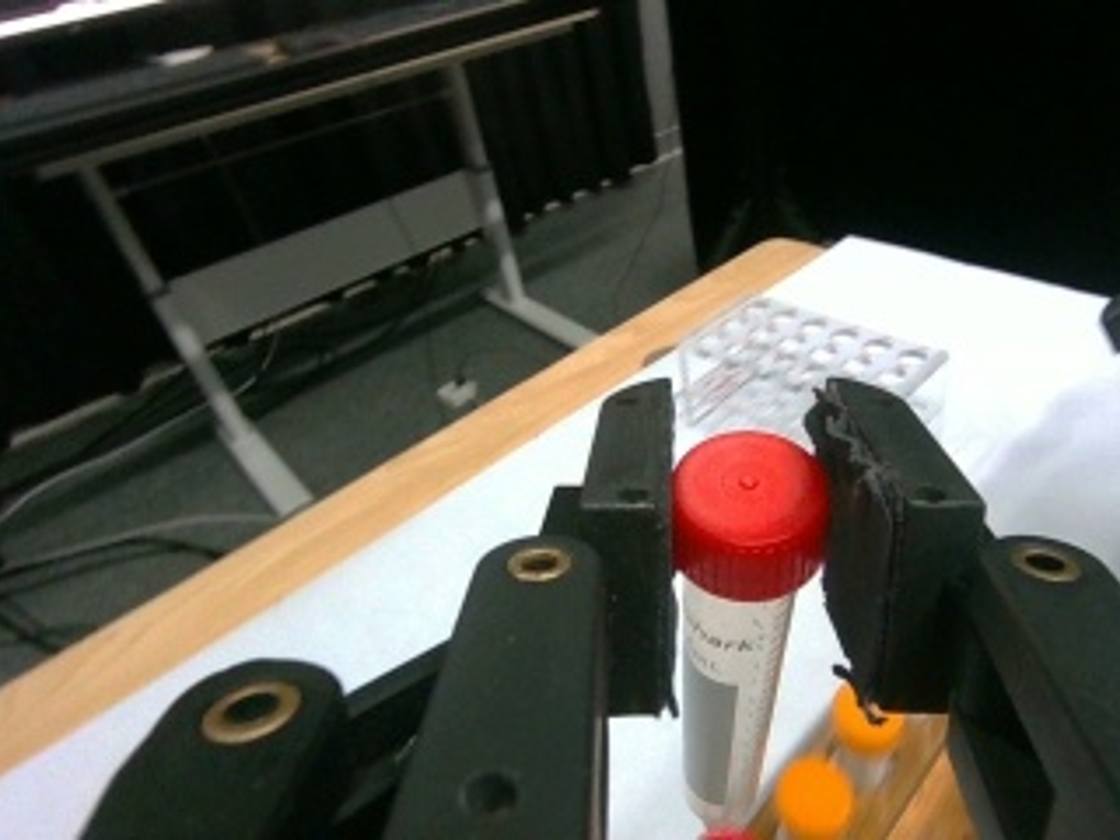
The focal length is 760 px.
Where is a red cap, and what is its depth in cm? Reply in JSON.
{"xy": [750, 491], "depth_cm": 9.1}
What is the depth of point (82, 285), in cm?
180.3
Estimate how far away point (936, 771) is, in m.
0.311
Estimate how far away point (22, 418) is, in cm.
180.1
